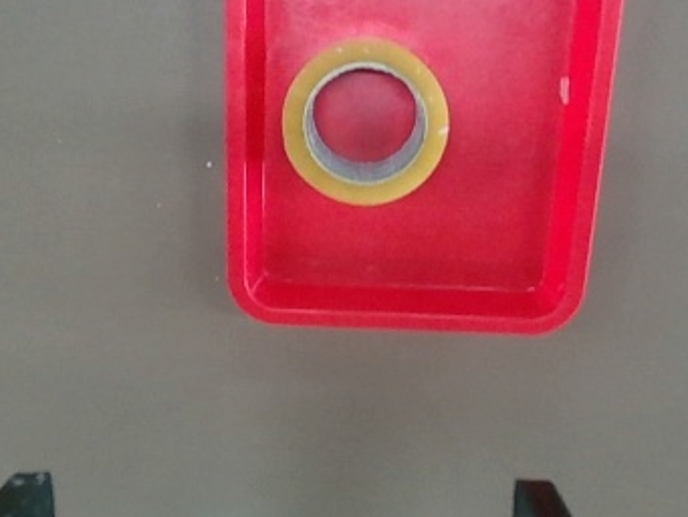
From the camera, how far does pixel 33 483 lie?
5.64 inches

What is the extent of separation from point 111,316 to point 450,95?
0.315 metres

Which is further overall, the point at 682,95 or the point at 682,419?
the point at 682,419

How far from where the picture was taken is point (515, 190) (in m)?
0.583

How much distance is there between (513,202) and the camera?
58.6cm

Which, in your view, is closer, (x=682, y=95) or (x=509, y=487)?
(x=682, y=95)

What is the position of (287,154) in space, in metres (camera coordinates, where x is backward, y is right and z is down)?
(-0.576, -0.042, -0.077)

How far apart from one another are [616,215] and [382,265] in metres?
0.180

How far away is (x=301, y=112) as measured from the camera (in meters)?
0.531

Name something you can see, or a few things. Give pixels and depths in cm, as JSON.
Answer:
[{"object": "tape", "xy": [368, 122], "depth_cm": 56.7}, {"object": "tray", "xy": [261, 89], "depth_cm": 55.2}]

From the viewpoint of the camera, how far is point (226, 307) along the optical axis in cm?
62.0

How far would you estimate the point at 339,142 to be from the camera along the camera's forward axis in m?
0.573

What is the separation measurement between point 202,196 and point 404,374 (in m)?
0.215

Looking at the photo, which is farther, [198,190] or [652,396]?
[652,396]

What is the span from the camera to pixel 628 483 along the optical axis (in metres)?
0.668

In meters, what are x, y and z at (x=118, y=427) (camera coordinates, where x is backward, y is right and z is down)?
(-0.659, -0.188, 0.140)

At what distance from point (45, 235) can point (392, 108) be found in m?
0.283

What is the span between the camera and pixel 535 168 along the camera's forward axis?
0.577m
